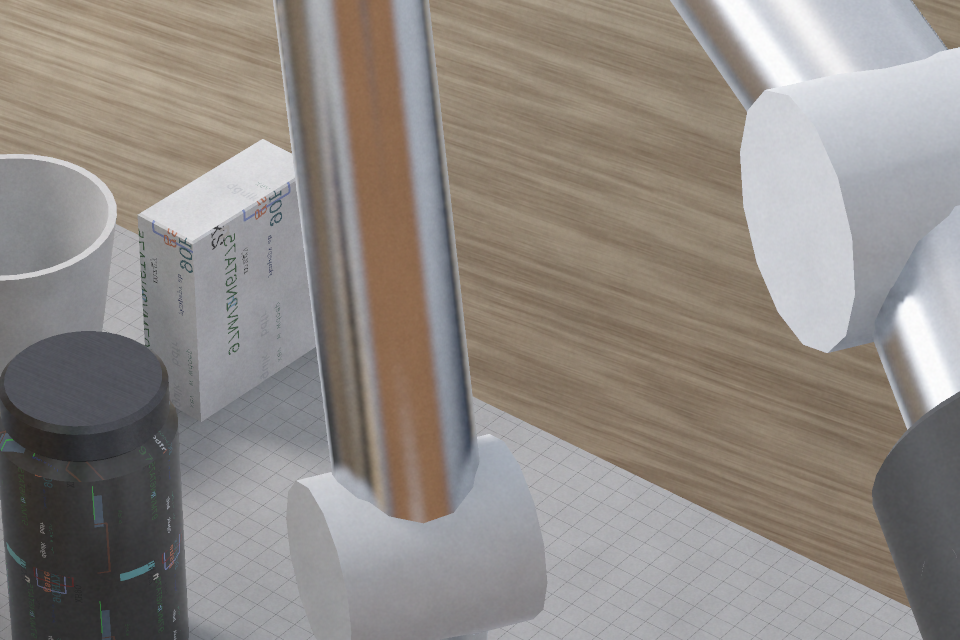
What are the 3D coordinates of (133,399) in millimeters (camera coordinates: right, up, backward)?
(-115, -26, -1381)

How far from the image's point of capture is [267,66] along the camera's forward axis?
6.312 feet

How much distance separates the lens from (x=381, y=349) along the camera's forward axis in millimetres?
1290

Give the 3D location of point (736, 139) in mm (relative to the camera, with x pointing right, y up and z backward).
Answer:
(111, 78, -1798)

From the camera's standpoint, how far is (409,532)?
4.293 feet

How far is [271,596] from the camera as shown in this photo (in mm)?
1486

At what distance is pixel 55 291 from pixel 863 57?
2.006 ft

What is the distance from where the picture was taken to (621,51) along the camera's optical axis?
5.926 ft

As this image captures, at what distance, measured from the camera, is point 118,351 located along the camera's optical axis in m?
1.403

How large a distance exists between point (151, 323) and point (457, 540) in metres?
0.281

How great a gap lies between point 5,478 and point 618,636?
0.229 m

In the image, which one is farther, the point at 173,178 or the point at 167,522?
the point at 173,178

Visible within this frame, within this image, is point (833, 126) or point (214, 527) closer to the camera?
point (833, 126)

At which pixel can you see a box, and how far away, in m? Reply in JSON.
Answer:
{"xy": [226, 280], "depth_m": 1.543}

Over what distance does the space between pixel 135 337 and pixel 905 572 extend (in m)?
0.745

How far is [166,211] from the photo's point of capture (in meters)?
1.533

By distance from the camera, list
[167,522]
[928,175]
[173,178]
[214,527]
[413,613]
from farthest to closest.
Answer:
[173,178] → [214,527] → [167,522] → [413,613] → [928,175]

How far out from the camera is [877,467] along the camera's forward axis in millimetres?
1855
